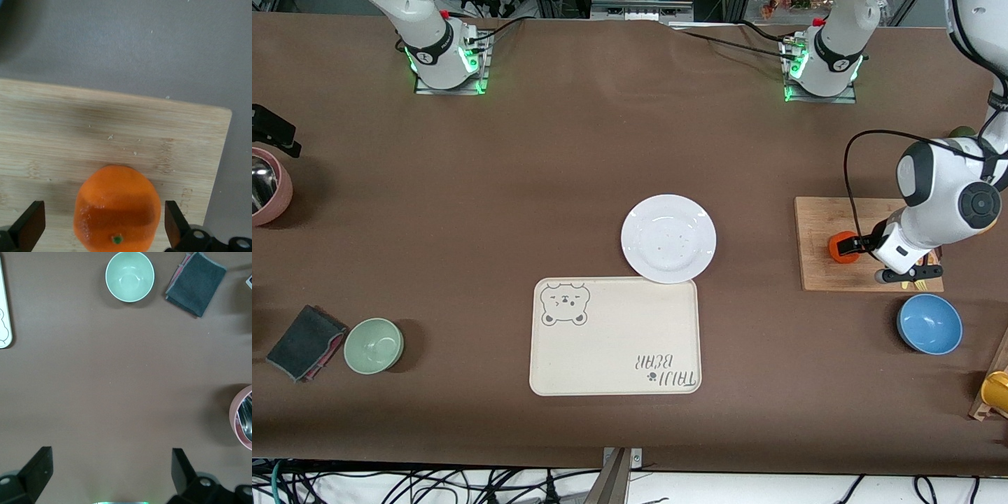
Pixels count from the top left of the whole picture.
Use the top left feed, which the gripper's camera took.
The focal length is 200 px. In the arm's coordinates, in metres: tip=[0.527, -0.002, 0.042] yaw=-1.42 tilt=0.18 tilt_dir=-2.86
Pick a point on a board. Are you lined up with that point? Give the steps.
Board: pixel (80, 136)
Where the gripper would land: (105, 205)
Offset right in the picture: about -0.022 m
Offset up in the picture: about 0.048 m
Picture right, in the arm's axes = (cos(yaw), sin(yaw)) = (cos(-1.42), sin(-1.42)) = (0.150, -0.989)
Picture up, in the arm's axes = (-sin(yaw), cos(yaw)) = (0.989, 0.150)
Move = offset right * picture right + offset up * picture up = -0.022 * (0.150, -0.989) + 0.048 * (0.989, 0.150) = (0.044, 0.029) m
New position = tip + move = (0.527, -0.002) + (0.044, 0.029) = (0.571, 0.027) m
Length of the move = sqrt(0.044^2 + 0.029^2) = 0.053 m
Lined up (within 0.02 m)? 0.053 >= 0.02, so no
